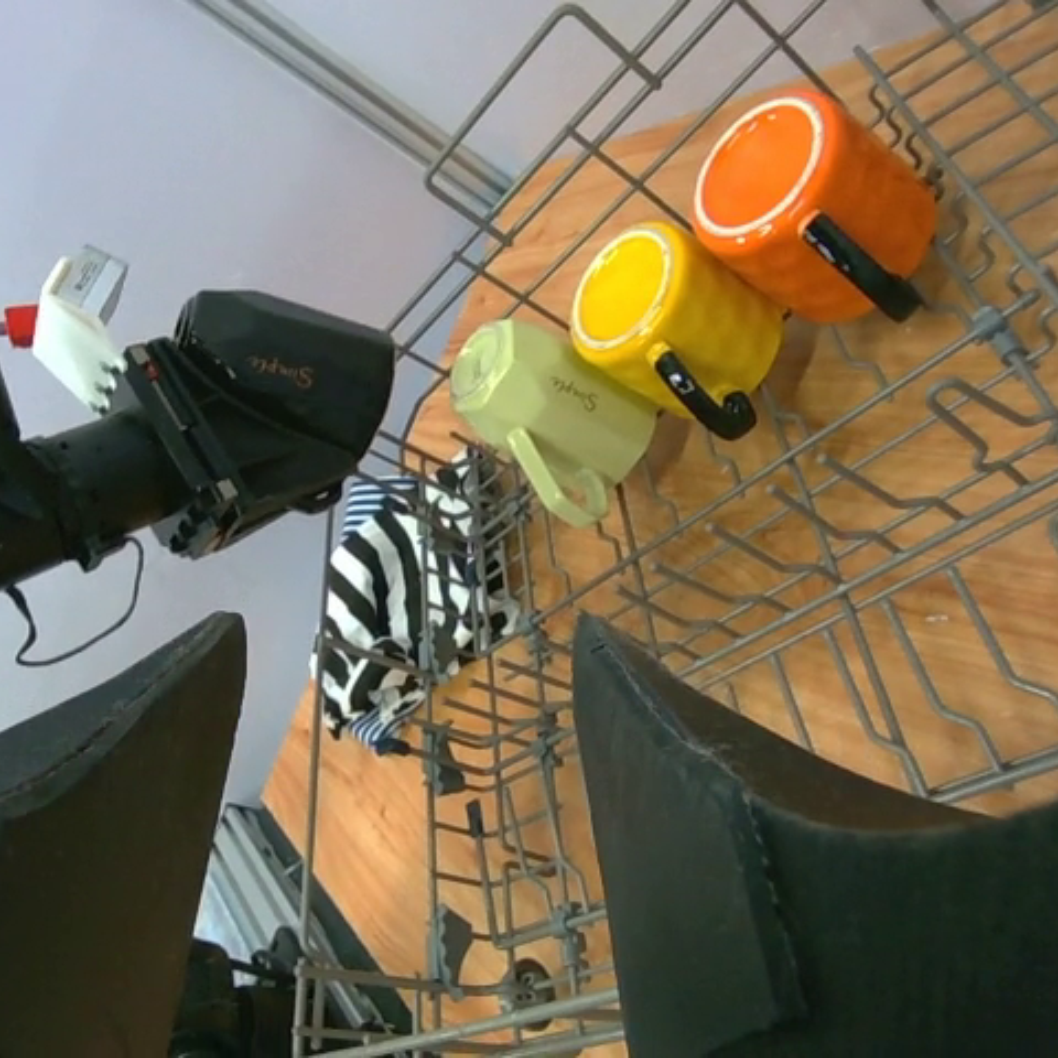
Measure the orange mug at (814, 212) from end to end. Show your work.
Physical span: about 12.7 cm
Edges: (726, 135), (920, 305)
Span in the image = sqrt((920 - 726)^2 + (305 - 135)^2) = 258 px
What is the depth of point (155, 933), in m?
0.103
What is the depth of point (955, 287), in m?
0.414
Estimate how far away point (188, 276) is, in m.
0.816
